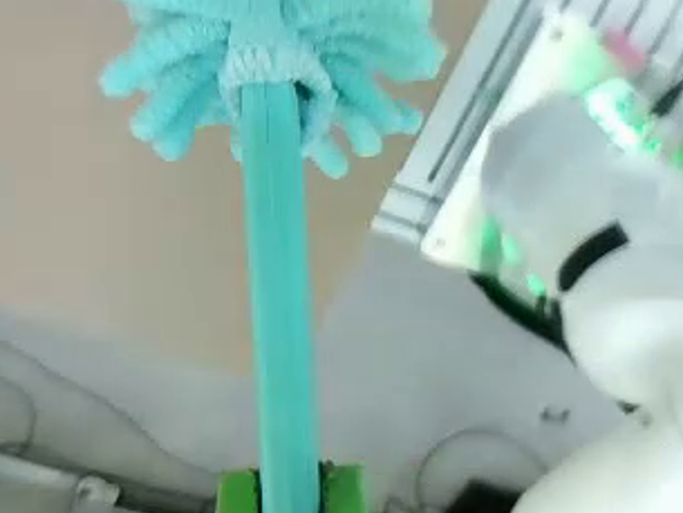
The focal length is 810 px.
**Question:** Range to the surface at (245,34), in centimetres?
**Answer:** 12.8

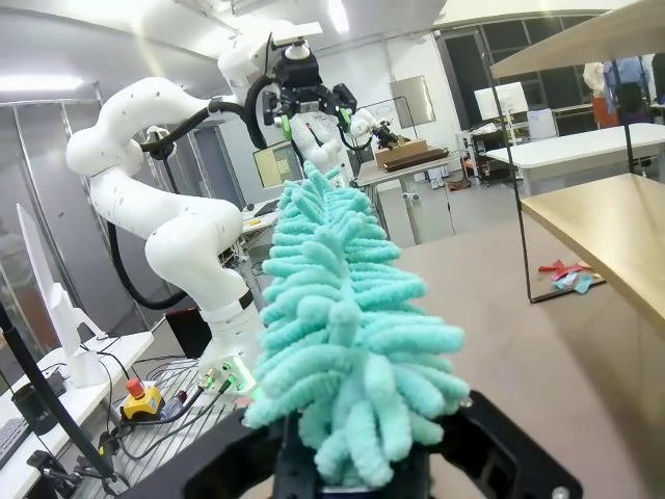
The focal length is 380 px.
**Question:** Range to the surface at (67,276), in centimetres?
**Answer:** 303.5

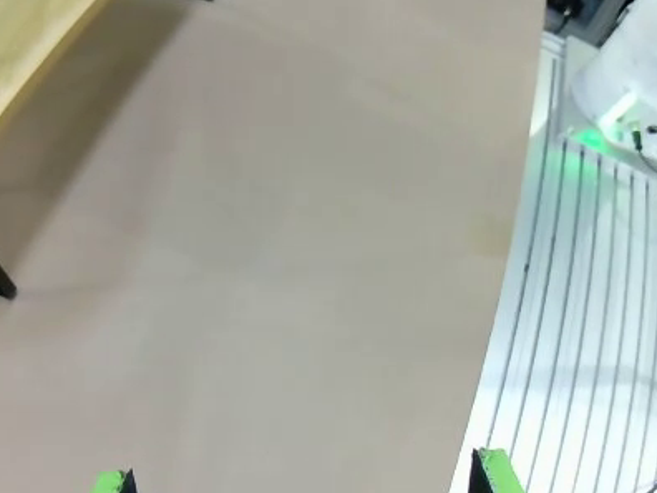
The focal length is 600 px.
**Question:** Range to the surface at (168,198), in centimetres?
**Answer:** 52.5

